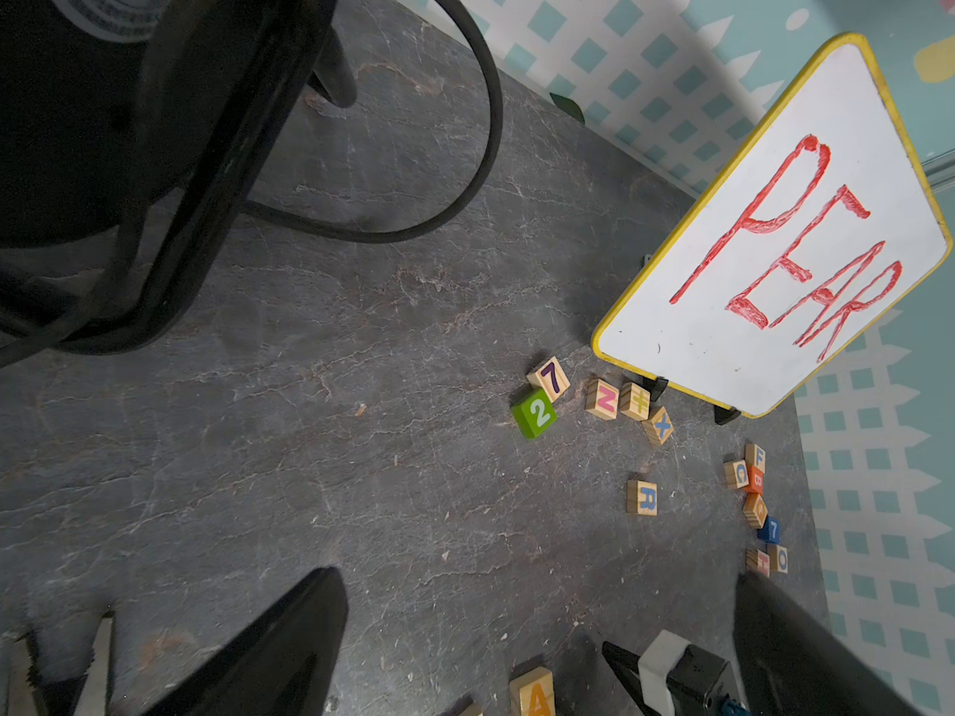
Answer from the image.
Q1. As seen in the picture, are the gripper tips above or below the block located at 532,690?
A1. above

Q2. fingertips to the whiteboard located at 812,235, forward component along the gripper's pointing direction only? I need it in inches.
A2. 12.5 inches

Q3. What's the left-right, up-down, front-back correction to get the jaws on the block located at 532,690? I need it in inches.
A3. 0.1 inches to the left; 9.7 inches down; 4.1 inches forward

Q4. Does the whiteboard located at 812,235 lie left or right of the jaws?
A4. right

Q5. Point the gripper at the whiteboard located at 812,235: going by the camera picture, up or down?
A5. up

